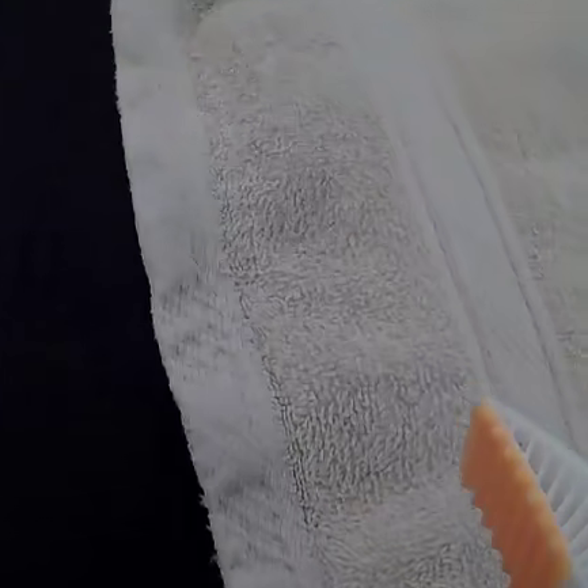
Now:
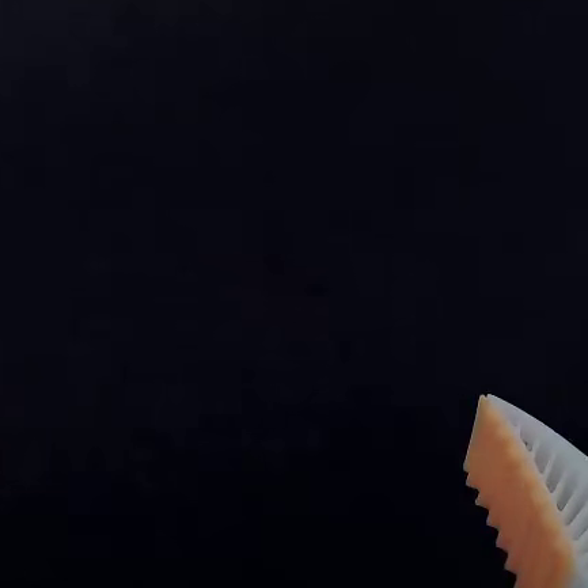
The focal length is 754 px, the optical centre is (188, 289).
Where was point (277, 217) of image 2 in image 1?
[31, 187]
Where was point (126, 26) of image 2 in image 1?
out of view
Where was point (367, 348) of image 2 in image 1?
[160, 432]
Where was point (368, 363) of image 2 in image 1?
[161, 459]
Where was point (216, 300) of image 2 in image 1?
out of view
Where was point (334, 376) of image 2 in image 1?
[101, 484]
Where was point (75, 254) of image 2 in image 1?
out of view
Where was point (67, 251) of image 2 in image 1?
out of view
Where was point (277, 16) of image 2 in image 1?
out of view
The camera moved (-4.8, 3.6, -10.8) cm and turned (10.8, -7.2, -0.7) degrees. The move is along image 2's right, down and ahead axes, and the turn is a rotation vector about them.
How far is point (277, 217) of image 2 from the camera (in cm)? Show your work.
Match in image 1: (31, 187)
Lens distortion: small
Without the rotation = (31, 187) rotated by (-10.8, 7.2, 0.7) degrees = (129, 329)
Shift in x = 129 - 277 = -148 px
Pixels from centre = 129 - 188 = -59 px
Depth = (focal length * move right - pixels from centre * move ahead) / shift = (754 * (-4.8) - (-59) * (-10.8)) / (-148) = (-3619.2 - 637.2) / (-148) = -4256.4 / (-148) = 28.8 cm
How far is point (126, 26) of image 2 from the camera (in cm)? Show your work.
Match in image 1: out of view, so can't triangulate
Depth by eye ~ 36.7 cm
